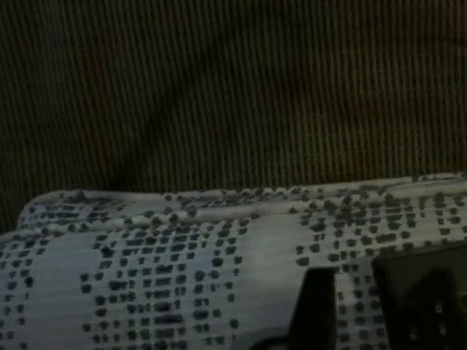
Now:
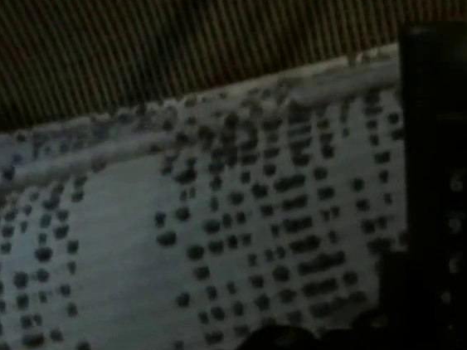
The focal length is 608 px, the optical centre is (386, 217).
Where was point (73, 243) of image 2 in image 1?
[238, 257]
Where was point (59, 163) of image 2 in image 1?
[226, 211]
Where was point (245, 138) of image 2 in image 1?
[357, 210]
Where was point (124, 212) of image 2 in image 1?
[276, 242]
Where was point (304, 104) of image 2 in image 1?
[395, 197]
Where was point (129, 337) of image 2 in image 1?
[266, 320]
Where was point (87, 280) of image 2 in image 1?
[245, 281]
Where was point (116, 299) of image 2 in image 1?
[262, 295]
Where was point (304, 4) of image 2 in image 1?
[386, 137]
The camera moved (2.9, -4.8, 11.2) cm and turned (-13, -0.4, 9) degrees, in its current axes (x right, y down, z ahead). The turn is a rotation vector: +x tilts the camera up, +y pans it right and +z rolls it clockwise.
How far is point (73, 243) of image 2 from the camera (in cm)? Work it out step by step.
In image 1: (238, 257)
Lens distortion: small
Corrected for the turn = (238, 257) rotated by (13, 0.4, -9) degrees = (239, 141)
Parallax in x = 239 − 73 = 166 px
Pixels from centre = 239 − 386 = -147 px
Depth = (focal length × move right − pixels from centre × move ahead) / parallax = (608 × 2.9 − (-147) × 11.2) / 166 = (1763.2 − (-1646.4)) / 166 = 3409.6 / 166 = 20.5 cm
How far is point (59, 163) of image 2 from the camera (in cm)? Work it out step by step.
In image 1: (226, 211)
Lens distortion: small
Corrected for the turn = (226, 211) rotated by (13, 0.4, -9) degrees = (217, 97)
Parallax in x = 217 − 59 = 158 px
Pixels from centre = 217 − 386 = -169 px
Depth = (focal length × move right − pixels from centre × move ahead) / parallax = (608 × 2.9 − (-169) × 11.2) / 158 = (1763.2 − (-1892.8)) / 158 = 3656 / 158 = 23.1 cm
